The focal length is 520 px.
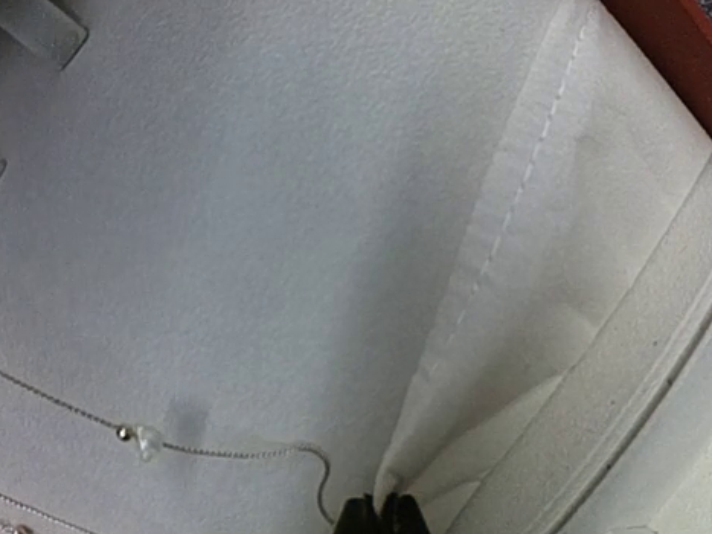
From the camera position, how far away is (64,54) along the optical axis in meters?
0.07

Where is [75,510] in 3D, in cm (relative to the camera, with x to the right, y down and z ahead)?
(-6.1, 5.4, 9.5)

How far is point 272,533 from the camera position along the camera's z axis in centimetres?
10.6

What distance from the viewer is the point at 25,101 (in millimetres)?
73

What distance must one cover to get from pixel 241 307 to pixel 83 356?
3.2cm

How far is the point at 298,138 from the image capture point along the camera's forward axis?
0.09 meters

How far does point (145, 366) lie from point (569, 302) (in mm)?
85

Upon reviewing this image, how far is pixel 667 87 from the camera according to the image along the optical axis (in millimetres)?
94

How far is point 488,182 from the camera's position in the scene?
0.308 ft

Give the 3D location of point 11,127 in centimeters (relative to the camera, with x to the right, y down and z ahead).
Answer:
(-5.8, -2.3, 7.3)

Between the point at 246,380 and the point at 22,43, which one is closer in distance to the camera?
the point at 22,43

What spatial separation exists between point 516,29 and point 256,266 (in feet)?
0.21

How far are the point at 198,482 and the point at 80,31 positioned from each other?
8.8 centimetres

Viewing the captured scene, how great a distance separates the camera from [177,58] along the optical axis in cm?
7.8

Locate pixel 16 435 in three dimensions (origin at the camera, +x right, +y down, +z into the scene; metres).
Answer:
(-0.069, 0.035, 0.088)

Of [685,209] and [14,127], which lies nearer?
[14,127]

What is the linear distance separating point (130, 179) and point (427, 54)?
55 mm

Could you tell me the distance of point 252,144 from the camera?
84mm

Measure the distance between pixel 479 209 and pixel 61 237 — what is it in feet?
0.25

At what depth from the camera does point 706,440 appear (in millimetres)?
116
